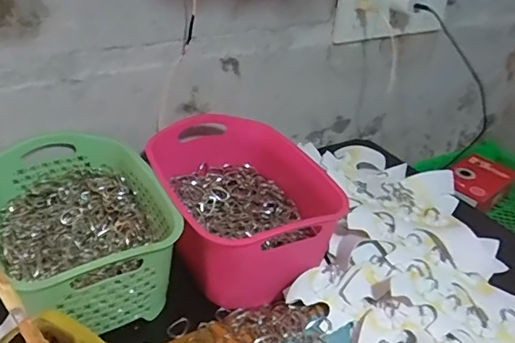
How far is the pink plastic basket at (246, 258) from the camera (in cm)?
63.1
